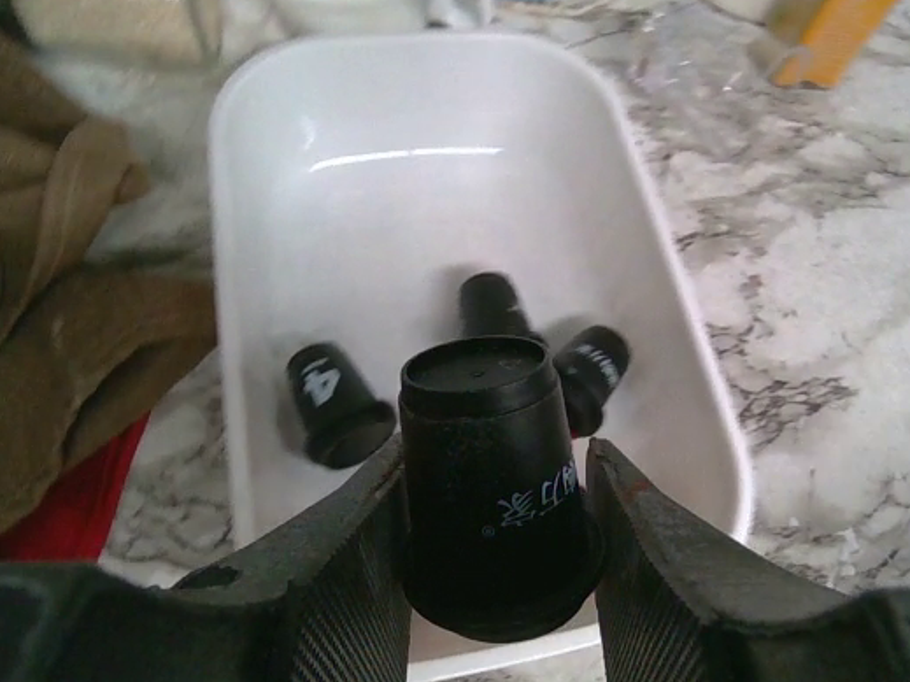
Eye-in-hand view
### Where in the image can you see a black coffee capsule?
(484,444)

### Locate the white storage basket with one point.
(262,139)

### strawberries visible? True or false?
False

